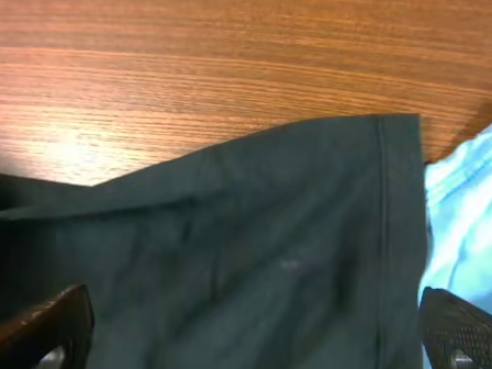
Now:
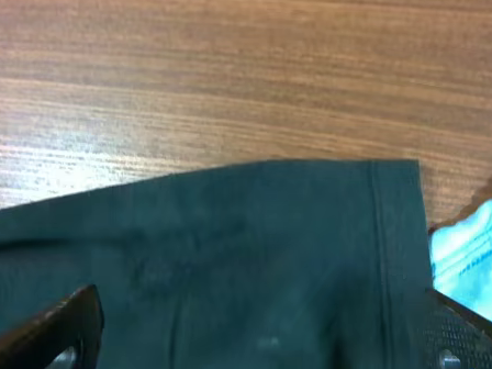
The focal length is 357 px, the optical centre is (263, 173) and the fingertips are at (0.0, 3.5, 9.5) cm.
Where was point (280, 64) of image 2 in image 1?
[287, 29]
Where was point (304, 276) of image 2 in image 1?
[321, 215]
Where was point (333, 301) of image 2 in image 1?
[343, 230]
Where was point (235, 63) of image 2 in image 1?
[248, 29]
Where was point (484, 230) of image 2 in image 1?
[461, 165]
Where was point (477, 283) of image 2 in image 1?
[453, 208]
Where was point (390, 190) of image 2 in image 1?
[394, 140]
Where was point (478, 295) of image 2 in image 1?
[454, 217]
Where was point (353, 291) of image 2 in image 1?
[359, 221]
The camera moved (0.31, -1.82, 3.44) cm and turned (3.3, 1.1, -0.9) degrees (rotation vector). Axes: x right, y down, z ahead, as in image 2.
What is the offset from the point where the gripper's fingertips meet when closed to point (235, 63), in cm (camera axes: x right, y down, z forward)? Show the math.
Same point in image 1: (248, 29)
Lens distortion: small
Corrected for the turn = (248, 29) rotated by (-3.3, -1.1, 0.9) degrees = (244, 52)
Disparity in y = 52 - 63 = -11 px
Pixels from centre = 52 - 173 = -121 px
Depth = (focal length * move down - pixels from centre * move ahead) / disparity = (357 * (-1.82) - (-121) * 3.44) / (-11) = (-649.74 - (-416.24)) / (-11) = -233.5 / (-11) = 21.2 cm
Right of the camera = (x - centre x) * depth / focal length = (235 - 263) * 21.2 / 357 = -1.7 cm
Down from the camera = (y - centre y) * depth / focal length = (63 - 173) * 21.2 / 357 = -6.5 cm
From the fingertips = (right, down, depth) - fingertips = (-1.7, -6.5, 21.2) - (0.0, 3.5, 9.5) = (-1.7, -10.0, 11.7) cm
Would closing now pinch that exact spot? no
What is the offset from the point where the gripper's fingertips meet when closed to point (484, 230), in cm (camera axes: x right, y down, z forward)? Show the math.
Same point in image 1: (461, 165)
Lens distortion: small
Corrected for the turn = (461, 165) rotated by (-3.3, -1.1, 0.9) degrees = (452, 189)
Disparity in y = 189 - 230 = -41 px
Pixels from centre = 189 - 173 = 16 px
Depth = (focal length * move down - pixels from centre * move ahead) / disparity = (357 * (-1.82) - 16 * 3.44) / (-41) = (-649.74 - 55.04) / (-41) = -704.78 / (-41) = 17.2 cm
Right of the camera: about 10.8 cm
Down from the camera: about 2.8 cm
From the fingertips = (right, down, depth) - fingertips = (10.8, 2.8, 17.2) - (0.0, 3.5, 9.5) = (10.8, -0.7, 7.7) cm
Would closing now pinch that exact spot? no
